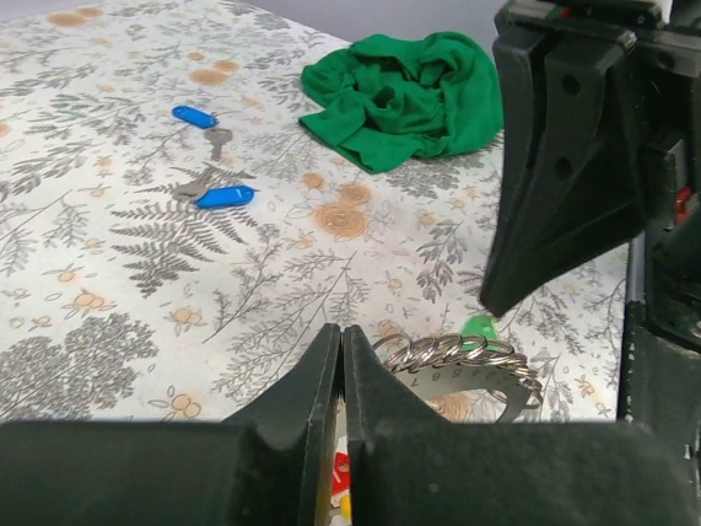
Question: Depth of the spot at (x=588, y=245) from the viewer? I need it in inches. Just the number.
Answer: 8.5

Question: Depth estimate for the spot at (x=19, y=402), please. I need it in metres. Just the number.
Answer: 0.238

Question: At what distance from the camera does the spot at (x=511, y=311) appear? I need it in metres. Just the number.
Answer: 0.354

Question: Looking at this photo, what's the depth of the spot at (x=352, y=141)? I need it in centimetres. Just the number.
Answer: 47.3

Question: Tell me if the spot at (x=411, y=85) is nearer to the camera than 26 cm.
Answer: nope

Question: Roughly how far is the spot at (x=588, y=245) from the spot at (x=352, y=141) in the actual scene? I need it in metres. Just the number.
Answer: 0.299

